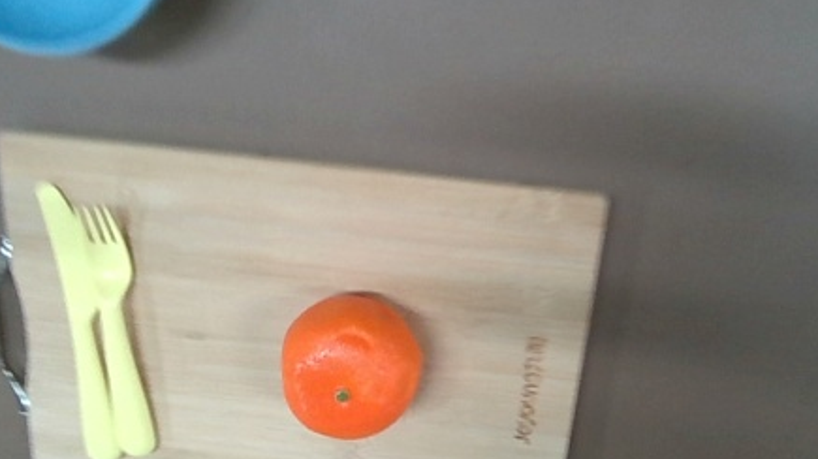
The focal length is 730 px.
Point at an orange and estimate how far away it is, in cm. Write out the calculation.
Position in the image: (348, 352)
Edge pixels: (352, 294), (352, 437)
Apparent size = 437 − 294 = 143 px
True size ≈ 7.4 cm
Distance = focal length × true size ÷ apparent size = 730 × 7.4 ÷ 143 = 37.8 cm
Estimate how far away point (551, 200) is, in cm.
38.6
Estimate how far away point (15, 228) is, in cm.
40.6
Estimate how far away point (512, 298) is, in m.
0.405
